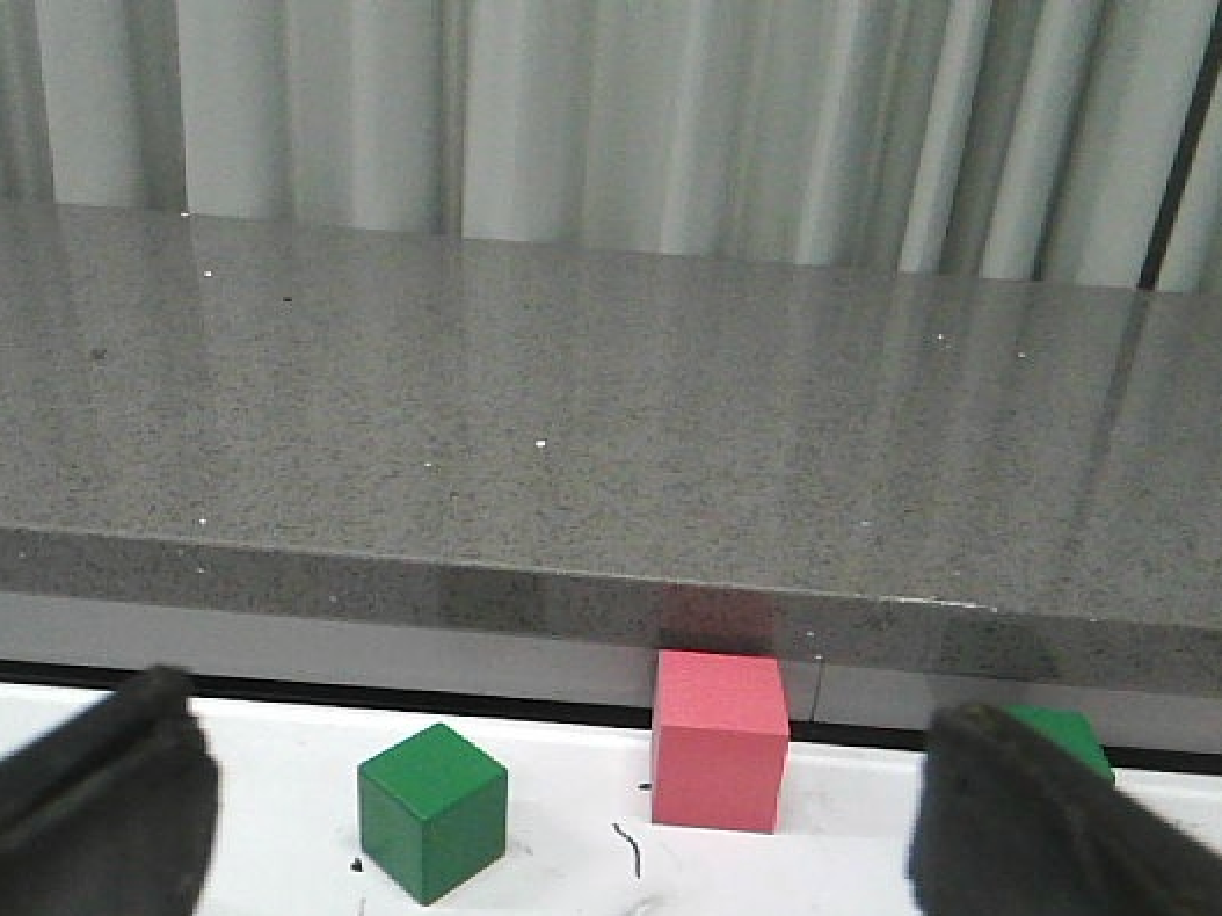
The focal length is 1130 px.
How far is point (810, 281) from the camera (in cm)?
106.0
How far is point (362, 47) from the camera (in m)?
1.037
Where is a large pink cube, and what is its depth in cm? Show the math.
Pixel: (719, 720)
Opposite edges: (713, 827), (726, 656)
Size in the image = √((726 - 713)² + (827 - 656)²) = 171 px
Actual size ≈ 8.1 cm
Depth = focal length × actual size / size in the image = 1130 × 8.1 / 171 = 53.5 cm
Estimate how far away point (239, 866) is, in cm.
50.4
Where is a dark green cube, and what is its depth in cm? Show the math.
Pixel: (432, 794)
Opposite edges: (368, 852), (500, 764)
Size in the image = √((500 - 368)² + (852 - 764)²) = 159 px
Actual size ≈ 7.0 cm
Depth = focal length × actual size / size in the image = 1130 × 7.0 / 159 = 49.7 cm
